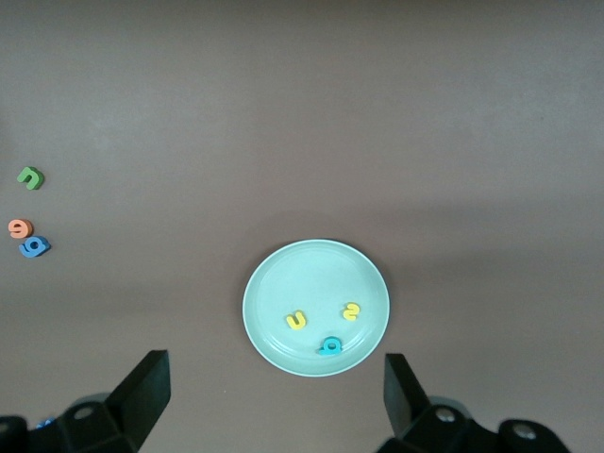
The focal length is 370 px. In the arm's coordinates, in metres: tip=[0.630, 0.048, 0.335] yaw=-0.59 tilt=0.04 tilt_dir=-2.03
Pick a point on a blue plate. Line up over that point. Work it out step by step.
Blue plate: pixel (317, 302)
Spot straight below the gripper: (292, 232)
Error right in the image ≈ 0.033 m
Error up in the image ≈ -0.100 m
Image right, in the arm's axes = (cos(yaw), sin(yaw)) = (cos(-0.59), sin(-0.59)) = (0.831, -0.556)
Image up, in the arm's axes = (-sin(yaw), cos(yaw)) = (0.556, 0.831)
Move = error right × image right + error up × image up = 0.033 × (0.831, -0.556) + (-0.100) × (0.556, 0.831) = (-0.028, -0.101) m
Target = tip + move = (0.630, 0.048) + (-0.028, -0.101) = (0.602, -0.053) m
Distance to move = √((-0.028)² + (-0.101)²) = 0.105 m
Lined up already (within 0.02 m)? 0.105 ≥ 0.02, so no
